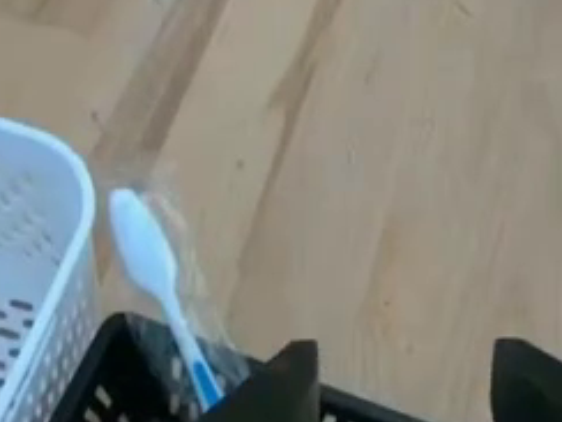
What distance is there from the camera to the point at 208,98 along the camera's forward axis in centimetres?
31.5

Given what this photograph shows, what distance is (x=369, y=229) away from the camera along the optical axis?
293 mm

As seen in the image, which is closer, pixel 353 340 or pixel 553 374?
pixel 553 374

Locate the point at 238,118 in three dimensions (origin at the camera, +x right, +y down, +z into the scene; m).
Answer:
(-0.017, -0.038, 0.312)

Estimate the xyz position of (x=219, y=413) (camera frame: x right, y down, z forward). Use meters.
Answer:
(-0.006, 0.021, 0.078)

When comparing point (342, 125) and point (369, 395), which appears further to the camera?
point (342, 125)

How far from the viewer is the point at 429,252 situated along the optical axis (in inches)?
11.40

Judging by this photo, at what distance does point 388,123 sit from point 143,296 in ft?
0.486

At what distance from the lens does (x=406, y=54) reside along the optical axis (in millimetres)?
334

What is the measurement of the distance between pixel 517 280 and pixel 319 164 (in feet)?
0.300

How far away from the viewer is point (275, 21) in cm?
33.7

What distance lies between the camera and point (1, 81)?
0.312m

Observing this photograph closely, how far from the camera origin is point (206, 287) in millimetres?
277

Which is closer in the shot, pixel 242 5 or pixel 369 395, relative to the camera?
pixel 369 395

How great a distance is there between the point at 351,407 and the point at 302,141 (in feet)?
0.430

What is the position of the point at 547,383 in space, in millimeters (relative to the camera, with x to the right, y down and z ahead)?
(31, 20, 85)

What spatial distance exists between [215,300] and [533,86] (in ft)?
0.569

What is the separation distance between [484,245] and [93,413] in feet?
0.534

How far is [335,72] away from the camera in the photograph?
326 mm

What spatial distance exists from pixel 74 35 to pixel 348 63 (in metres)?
0.118

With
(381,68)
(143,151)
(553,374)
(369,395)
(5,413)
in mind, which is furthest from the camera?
(381,68)

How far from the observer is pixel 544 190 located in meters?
0.306

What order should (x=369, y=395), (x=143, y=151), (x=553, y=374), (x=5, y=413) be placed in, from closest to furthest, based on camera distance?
1. (x=553, y=374)
2. (x=5, y=413)
3. (x=369, y=395)
4. (x=143, y=151)
